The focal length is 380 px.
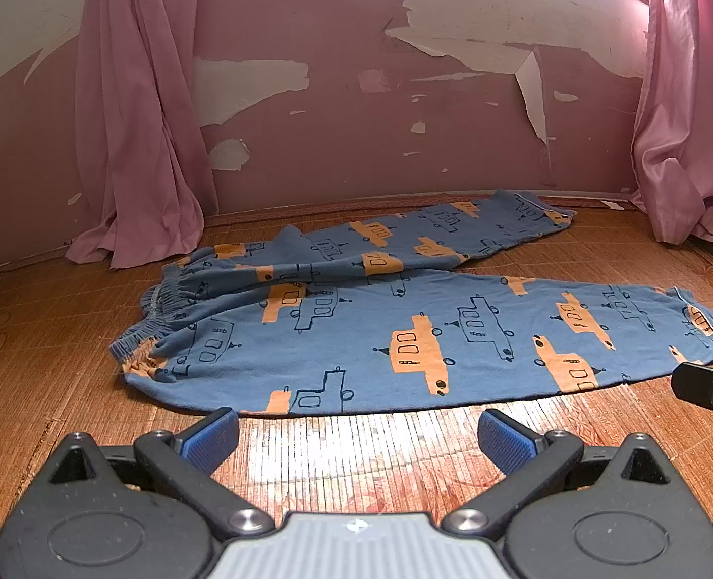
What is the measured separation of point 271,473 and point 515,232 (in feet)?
1.532

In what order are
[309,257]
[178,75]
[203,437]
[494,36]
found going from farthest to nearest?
[494,36] > [178,75] > [309,257] > [203,437]

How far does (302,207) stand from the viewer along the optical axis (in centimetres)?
61.8

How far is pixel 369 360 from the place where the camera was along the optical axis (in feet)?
0.936

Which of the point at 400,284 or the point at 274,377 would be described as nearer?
the point at 274,377

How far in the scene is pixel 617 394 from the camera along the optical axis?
23.6 centimetres

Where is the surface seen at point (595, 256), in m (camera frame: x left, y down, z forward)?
(-0.340, -0.053, 0.457)

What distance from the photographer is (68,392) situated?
0.254m

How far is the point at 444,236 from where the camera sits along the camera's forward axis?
1.645ft

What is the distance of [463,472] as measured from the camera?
0.641ft

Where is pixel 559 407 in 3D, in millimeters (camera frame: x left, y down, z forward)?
(-148, 83, 233)

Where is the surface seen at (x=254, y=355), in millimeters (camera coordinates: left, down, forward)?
(84, 53, 294)

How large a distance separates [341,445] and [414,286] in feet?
0.665

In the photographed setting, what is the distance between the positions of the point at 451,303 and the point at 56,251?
71.3 centimetres

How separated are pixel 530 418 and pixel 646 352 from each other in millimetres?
162

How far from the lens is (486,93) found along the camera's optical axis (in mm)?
612

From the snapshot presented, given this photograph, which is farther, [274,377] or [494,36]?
[494,36]

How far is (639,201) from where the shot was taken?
0.659 m

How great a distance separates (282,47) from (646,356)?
0.674 metres

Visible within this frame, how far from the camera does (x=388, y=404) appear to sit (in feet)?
0.806

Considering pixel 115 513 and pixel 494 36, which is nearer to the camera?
pixel 115 513

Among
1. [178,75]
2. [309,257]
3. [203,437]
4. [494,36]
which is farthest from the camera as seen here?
[494,36]

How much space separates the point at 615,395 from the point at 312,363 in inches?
9.68
